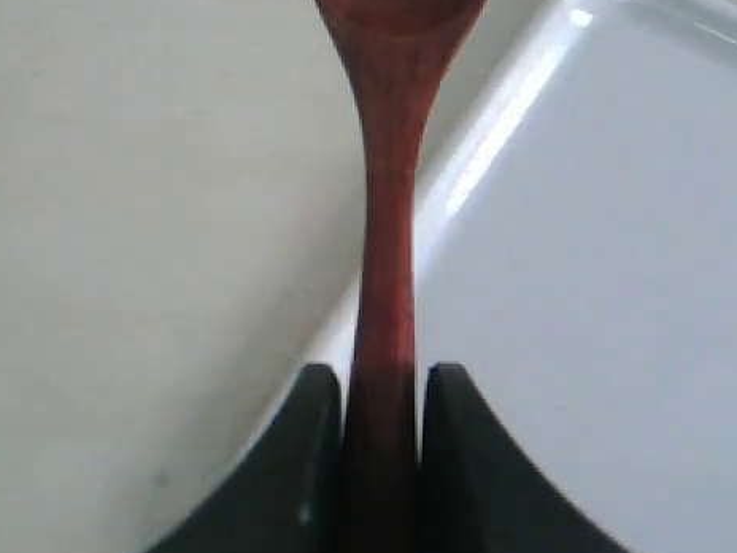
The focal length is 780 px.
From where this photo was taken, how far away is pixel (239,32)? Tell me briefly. About 11.7 inches.
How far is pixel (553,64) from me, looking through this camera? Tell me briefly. Depth: 11.2 inches.
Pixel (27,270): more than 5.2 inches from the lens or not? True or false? true
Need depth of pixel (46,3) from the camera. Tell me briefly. 11.9 inches or so.
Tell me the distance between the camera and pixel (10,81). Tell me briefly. Close to 11.7 inches.
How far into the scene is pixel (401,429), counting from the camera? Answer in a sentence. I'd say 3.9 inches.
